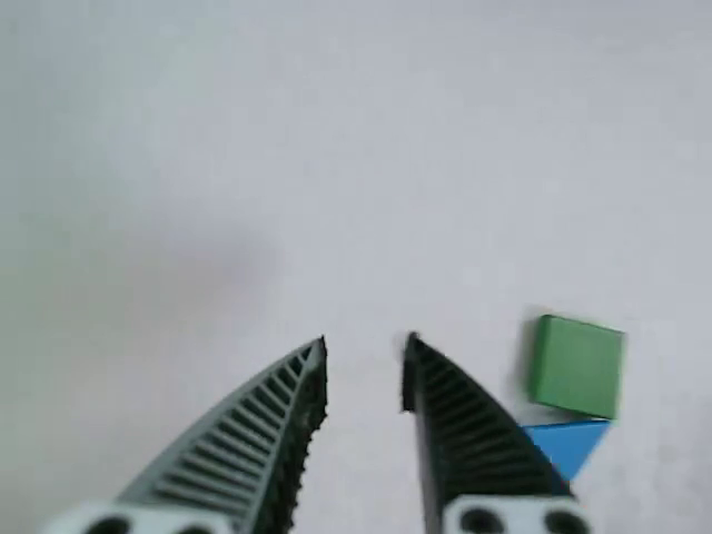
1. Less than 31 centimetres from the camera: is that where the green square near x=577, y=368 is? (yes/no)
Yes
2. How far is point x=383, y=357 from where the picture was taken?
20.1 centimetres
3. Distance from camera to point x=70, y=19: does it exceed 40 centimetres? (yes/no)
No
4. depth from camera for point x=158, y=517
7.4 centimetres
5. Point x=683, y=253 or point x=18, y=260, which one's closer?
Point x=18, y=260
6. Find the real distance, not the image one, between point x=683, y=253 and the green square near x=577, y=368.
8.1 centimetres
